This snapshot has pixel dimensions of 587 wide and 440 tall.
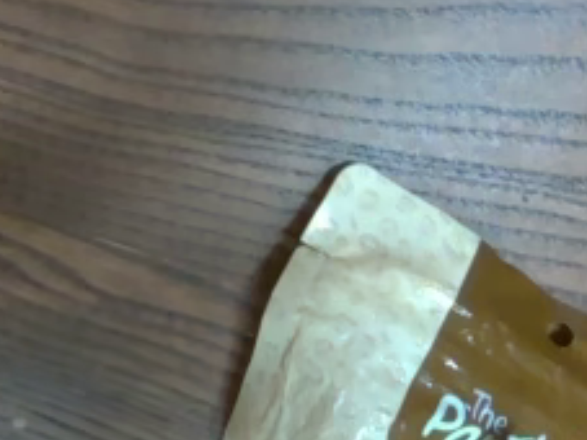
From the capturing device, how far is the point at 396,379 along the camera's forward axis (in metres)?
0.223

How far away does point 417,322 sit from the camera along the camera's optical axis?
0.228m

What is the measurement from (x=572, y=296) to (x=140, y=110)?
13.6 centimetres

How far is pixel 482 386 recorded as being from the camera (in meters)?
0.229

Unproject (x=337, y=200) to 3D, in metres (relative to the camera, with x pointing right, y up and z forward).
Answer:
(0.011, 0.005, 0.237)

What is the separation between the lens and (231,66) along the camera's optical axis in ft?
0.790

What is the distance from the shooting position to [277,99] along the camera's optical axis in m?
0.243

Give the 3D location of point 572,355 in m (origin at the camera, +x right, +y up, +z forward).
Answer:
(0.077, -0.039, 0.245)

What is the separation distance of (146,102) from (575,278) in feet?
0.439

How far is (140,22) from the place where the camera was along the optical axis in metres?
0.237

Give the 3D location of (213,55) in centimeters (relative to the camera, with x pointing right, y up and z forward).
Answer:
(-2.3, 4.5, 24.0)

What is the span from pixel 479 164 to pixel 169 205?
3.49 inches

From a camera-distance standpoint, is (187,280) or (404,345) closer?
(404,345)

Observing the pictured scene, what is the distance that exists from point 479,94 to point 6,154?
13.5 centimetres

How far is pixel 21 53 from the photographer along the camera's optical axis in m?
0.235

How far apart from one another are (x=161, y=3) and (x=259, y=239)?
71mm

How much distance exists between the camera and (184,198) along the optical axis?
0.243 m

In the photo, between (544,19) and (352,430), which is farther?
(544,19)

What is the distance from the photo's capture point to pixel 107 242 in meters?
0.242

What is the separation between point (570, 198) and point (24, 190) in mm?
156
